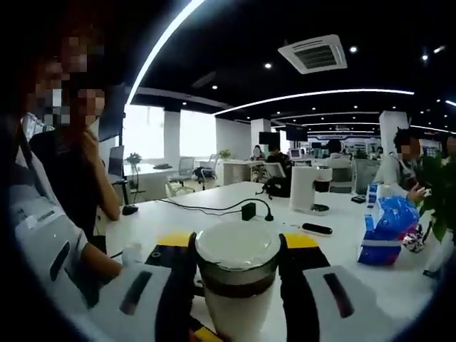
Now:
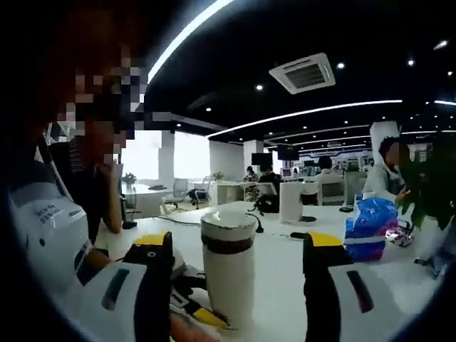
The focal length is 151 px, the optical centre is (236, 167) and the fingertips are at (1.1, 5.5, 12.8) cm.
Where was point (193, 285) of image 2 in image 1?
[195, 292]
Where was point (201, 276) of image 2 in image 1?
[202, 285]
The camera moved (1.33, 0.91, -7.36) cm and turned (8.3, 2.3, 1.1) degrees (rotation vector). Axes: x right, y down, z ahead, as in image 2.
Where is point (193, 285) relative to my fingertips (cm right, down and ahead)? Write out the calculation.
In image 1: (195, 292)
Lens distortion: too large to triangulate
Depth ≈ 21.3 cm
Right of the camera ≈ -8.2 cm
Down from the camera ≈ 22.7 cm
Offset = (right, down, depth) - fingertips = (-8.2, 22.7, 21.3) - (1.1, 5.5, 12.8) = (-9.3, 17.2, 8.5) cm
Would closing now pinch that exact spot? no
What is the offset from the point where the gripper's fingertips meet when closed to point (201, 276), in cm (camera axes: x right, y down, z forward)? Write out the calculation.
In image 1: (202, 285)
Lens distortion: too large to triangulate
Depth ≈ 22.2 cm
Right of the camera ≈ -6.5 cm
Down from the camera ≈ 20.7 cm
Offset = (right, down, depth) - fingertips = (-6.5, 20.7, 22.2) - (1.1, 5.5, 12.8) = (-7.6, 15.2, 9.4) cm
Would closing now pinch that exact spot? no
